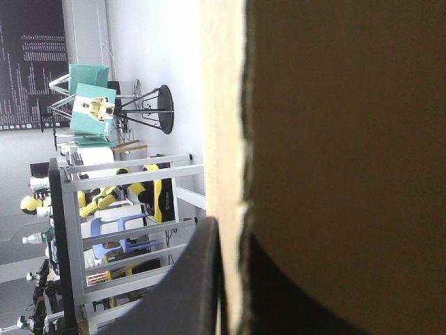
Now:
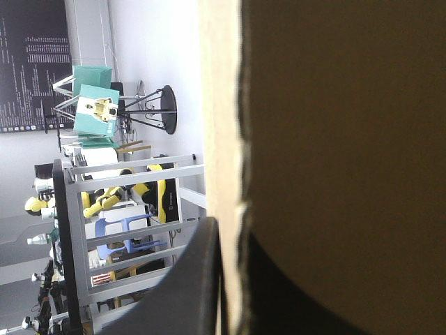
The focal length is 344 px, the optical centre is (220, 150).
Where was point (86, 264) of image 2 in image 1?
[82, 264]
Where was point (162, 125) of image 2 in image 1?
[158, 125]
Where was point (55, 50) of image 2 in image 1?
[51, 48]
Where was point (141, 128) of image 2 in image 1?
[138, 127]
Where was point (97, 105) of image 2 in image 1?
[93, 103]
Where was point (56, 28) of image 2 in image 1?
[52, 26]
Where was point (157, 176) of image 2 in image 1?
[154, 176]
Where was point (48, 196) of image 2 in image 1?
[44, 195]
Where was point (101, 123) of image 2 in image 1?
[97, 122]
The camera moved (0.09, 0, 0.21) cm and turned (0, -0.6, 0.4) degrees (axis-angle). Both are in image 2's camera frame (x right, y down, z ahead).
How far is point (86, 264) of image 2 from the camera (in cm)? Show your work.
In image 1: (82, 264)
Lens distortion: small
With the camera's turn undone = (82, 264) rotated by (0, 0.6, -0.4) degrees = (87, 264)
Shift in x = 87 - 86 = 1 px, too small to triangulate
Depth by eye ≈ 177.3 cm
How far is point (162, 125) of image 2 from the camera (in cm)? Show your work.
In image 1: (158, 125)
Lens distortion: small
With the camera's turn undone = (158, 125) rotated by (0, 0.6, -0.4) degrees = (162, 125)
Shift in x = 162 - 162 = 0 px, too small to triangulate
Depth by eye ≈ 404.7 cm
